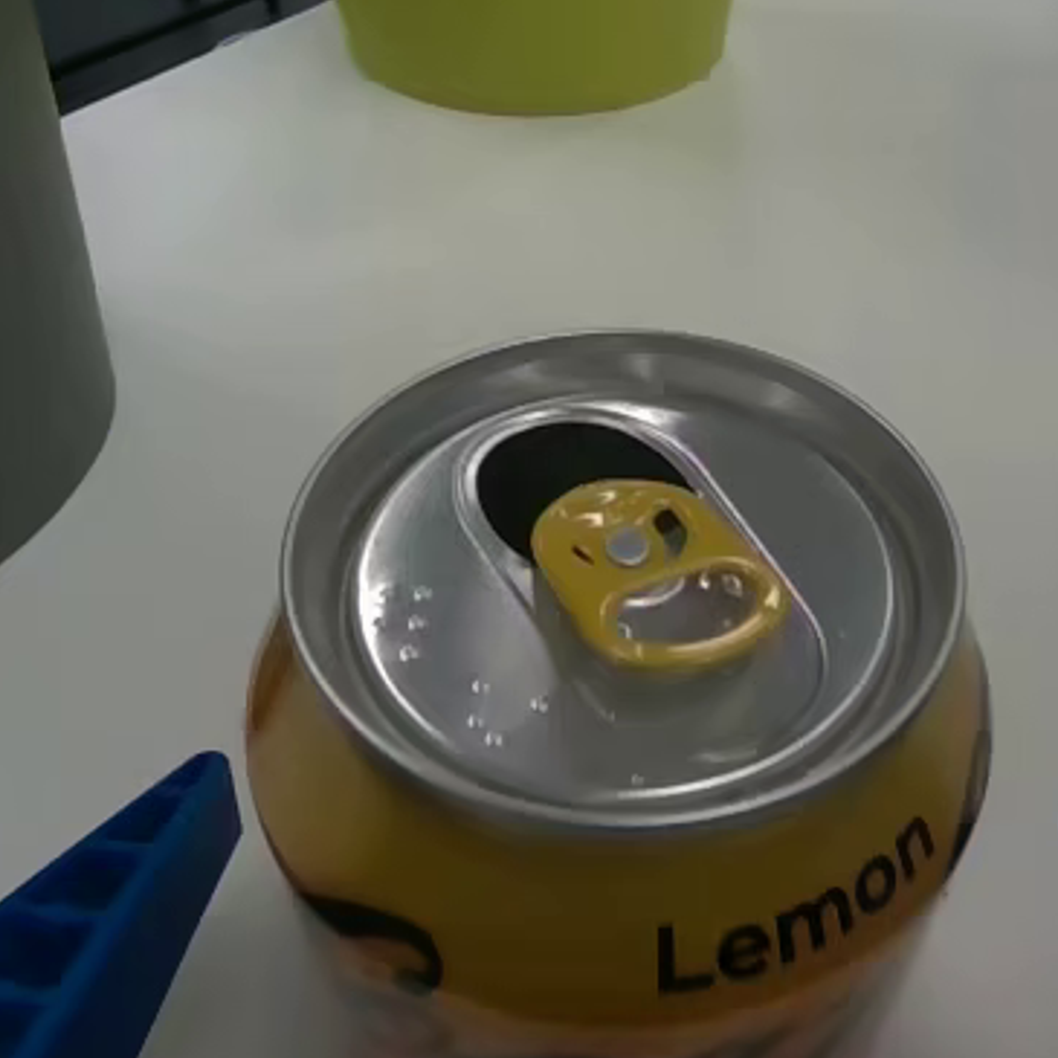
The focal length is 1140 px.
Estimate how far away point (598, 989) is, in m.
0.078
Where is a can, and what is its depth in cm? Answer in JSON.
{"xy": [618, 784], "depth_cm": 7.8}
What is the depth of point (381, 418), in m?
0.101
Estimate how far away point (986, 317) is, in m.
0.336
